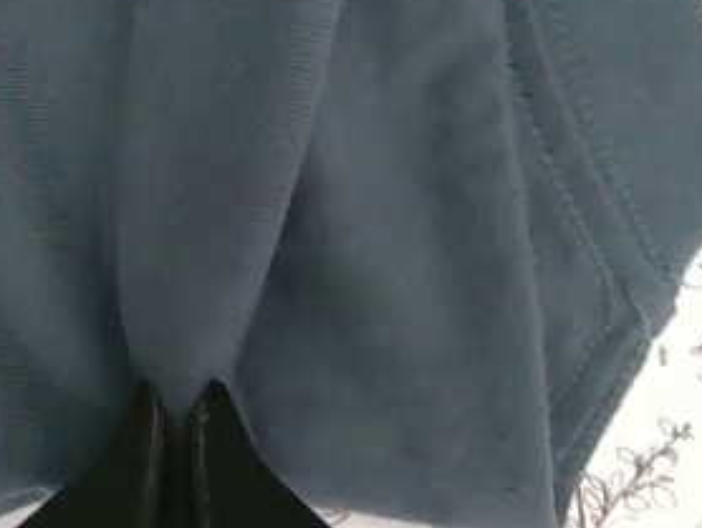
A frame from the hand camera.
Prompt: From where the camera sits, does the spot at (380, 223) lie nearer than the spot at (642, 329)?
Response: yes

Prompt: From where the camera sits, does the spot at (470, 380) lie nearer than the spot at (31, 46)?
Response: no

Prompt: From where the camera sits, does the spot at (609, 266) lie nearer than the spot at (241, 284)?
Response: no

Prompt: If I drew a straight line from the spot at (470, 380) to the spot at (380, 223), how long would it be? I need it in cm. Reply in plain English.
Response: A string stretched from the spot at (470, 380) to the spot at (380, 223) would measure 3 cm.

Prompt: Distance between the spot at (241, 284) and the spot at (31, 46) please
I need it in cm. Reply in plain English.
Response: A straight line from the spot at (241, 284) to the spot at (31, 46) would be 4 cm long.

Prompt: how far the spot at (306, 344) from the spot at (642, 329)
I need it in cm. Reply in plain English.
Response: Measured point to point, the spot at (306, 344) and the spot at (642, 329) are 6 cm apart.

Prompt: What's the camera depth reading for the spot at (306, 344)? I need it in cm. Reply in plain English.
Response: The depth at the spot at (306, 344) is 15 cm.

